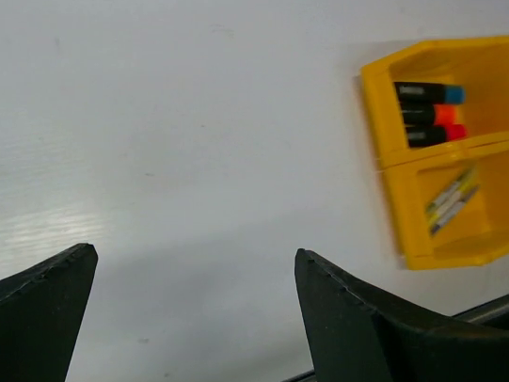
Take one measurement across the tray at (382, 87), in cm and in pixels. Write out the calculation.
Physical size ≈ 24.5 cm
Edges: (433, 39), (446, 267)
Size in pixels = √((446 - 433)² + (267 - 39)²) = 228 px
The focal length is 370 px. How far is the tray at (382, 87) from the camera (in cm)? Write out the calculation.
Distance = focal length × physical size / size in pixels = 370 × 24.5 / 228 = 39.8 cm
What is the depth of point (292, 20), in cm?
43.6
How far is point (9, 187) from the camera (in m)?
0.33
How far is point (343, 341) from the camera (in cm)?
9.5
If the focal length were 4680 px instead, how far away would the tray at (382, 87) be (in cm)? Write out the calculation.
Distance = focal length × physical size / size in pixels = 4680 × 24.5 / 228 = 502.9 cm
